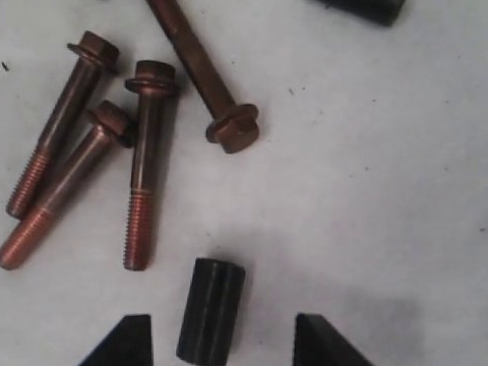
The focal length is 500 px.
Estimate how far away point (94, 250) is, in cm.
17.7
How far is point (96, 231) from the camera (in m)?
0.178
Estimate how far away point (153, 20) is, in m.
0.178
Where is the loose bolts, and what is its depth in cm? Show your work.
Location: (143, 168)
Endpoints: (149, 258), (151, 61)
Apparent size = √((151 - 149)² + (258 - 61)²) = 197 px
Real size ≈ 6.6 cm
Depth = focal length × real size / apparent size = 500 × 6.6 / 197 = 16.8 cm
